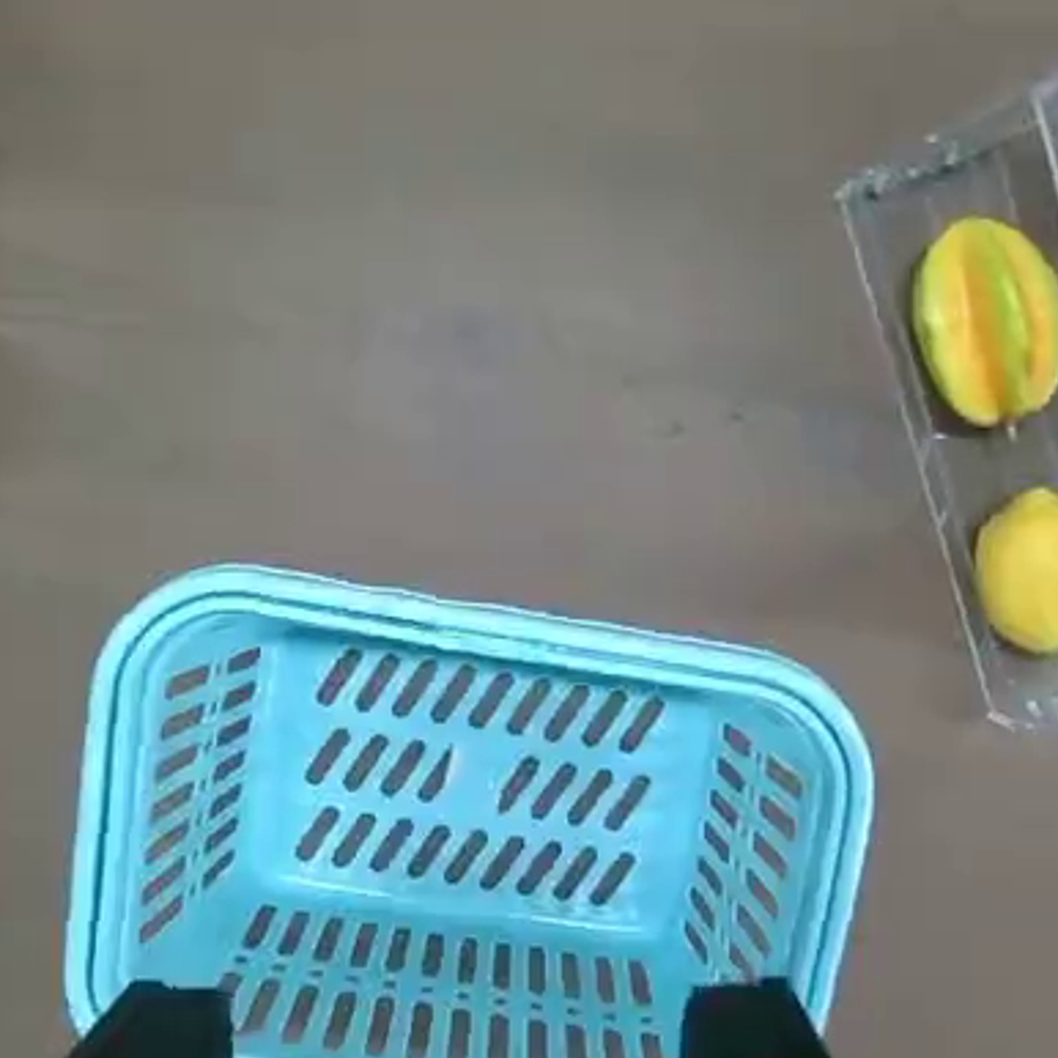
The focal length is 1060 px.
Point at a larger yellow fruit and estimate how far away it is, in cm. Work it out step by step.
Pixel: (990, 322)
Edge pixels: (958, 221), (1023, 416)
Apparent size = √((1023 − 958)² + (416 − 221)²) = 206 px
Physical size ≈ 10.3 cm
Depth = focal length × physical size ÷ apparent size = 1060 × 10.3 ÷ 206 = 53.0 cm
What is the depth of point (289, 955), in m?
0.561
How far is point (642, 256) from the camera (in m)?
0.572
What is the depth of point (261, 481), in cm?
58.7
